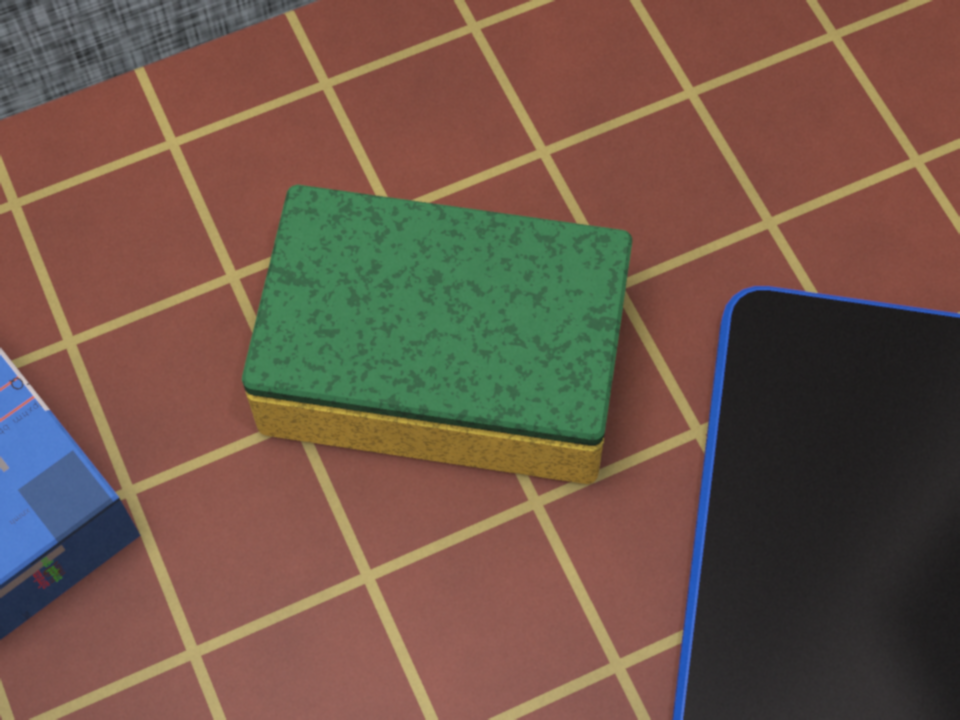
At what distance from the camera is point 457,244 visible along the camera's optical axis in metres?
0.42

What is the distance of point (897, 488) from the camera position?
1.371 ft

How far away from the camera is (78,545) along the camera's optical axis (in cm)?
40.2

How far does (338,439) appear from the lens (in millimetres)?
426

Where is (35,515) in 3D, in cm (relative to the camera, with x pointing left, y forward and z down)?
(10.1, 39.5, 3.5)

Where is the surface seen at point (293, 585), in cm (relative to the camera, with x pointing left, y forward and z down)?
(4.5, 41.7, 5.4)

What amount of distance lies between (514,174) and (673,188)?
0.140ft

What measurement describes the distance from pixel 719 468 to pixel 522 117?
0.12 meters

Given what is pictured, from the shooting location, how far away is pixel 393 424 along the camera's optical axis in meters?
0.41

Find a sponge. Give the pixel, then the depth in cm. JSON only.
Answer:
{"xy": [439, 333], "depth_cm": 41.0}

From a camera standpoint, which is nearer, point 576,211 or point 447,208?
point 447,208

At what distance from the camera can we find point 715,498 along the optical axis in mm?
417

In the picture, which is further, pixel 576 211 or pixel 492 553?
pixel 576 211

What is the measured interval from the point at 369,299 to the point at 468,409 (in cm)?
3.7

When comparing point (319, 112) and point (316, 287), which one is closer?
point (316, 287)

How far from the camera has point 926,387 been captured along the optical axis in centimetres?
42.9

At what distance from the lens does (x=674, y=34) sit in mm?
483

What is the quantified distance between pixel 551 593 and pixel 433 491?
0.04 metres
